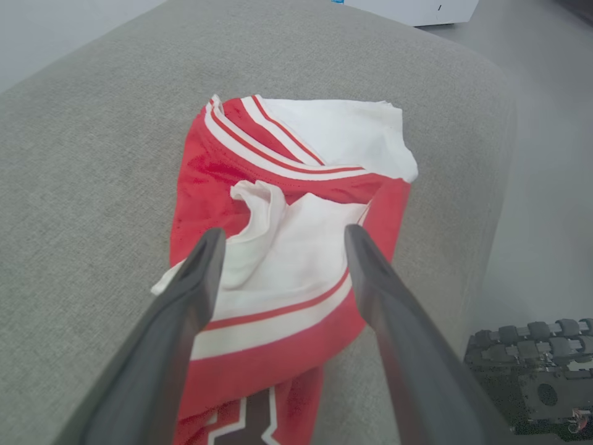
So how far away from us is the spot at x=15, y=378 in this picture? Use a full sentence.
In camera coordinates, the spot at x=15, y=378 has a depth of 15.8 centimetres.

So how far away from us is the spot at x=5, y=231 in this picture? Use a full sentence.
In camera coordinates, the spot at x=5, y=231 has a depth of 20.2 centimetres.

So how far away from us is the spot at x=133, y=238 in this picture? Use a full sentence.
In camera coordinates, the spot at x=133, y=238 has a depth of 20.3 centimetres.

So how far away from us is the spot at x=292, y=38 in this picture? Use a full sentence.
In camera coordinates, the spot at x=292, y=38 has a depth of 35.6 centimetres.

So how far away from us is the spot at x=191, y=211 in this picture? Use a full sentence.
In camera coordinates, the spot at x=191, y=211 has a depth of 19.3 centimetres.

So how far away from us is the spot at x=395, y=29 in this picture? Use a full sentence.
In camera coordinates, the spot at x=395, y=29 has a depth of 39.2 centimetres.

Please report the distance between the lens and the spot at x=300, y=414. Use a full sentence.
The camera sees the spot at x=300, y=414 at a depth of 14.4 centimetres.

